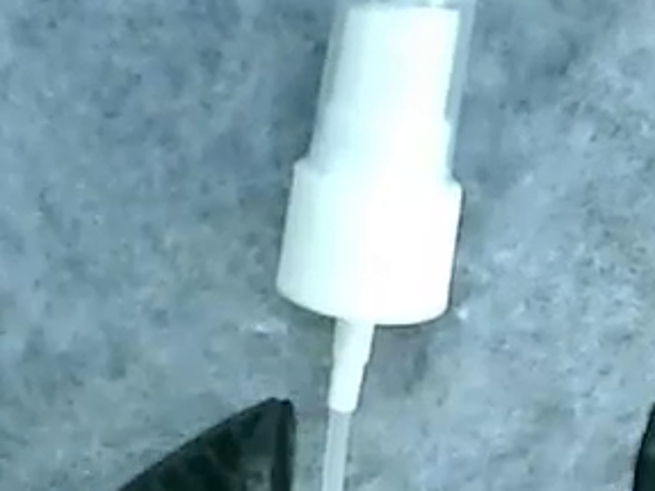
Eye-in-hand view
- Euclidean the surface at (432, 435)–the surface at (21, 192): 6.8cm.
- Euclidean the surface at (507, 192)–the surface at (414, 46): 2.6cm.
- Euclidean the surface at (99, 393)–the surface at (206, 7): 5.9cm.
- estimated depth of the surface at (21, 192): 14.4cm.
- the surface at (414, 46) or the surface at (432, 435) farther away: The surface at (432, 435).
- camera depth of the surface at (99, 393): 15.3cm.
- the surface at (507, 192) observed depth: 14.1cm.
